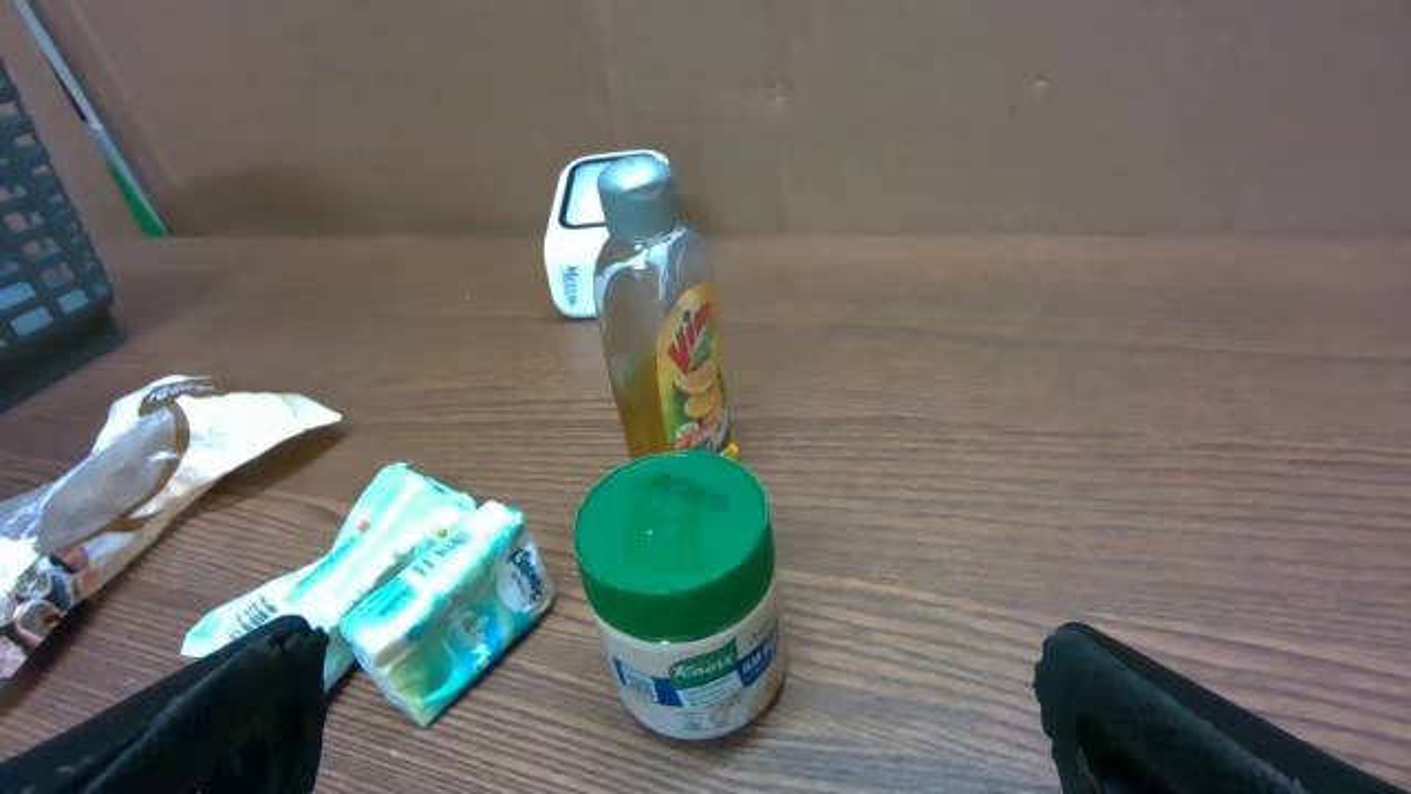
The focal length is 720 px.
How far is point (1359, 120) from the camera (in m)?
0.465
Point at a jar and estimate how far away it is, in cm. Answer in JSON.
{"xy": [675, 594], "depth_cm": 20.9}
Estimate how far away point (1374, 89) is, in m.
0.455
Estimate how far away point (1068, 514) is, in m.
0.320
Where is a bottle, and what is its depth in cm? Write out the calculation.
Location: (664, 320)
Opposite edges: (601, 320), (715, 304)
Size in the image = √((715 - 601)² + (320 - 304)²) = 115 px
Real size ≈ 5.0 cm
Distance from the camera = focal length · real size / size in the image = 720 · 5.0 / 115 = 31.3 cm
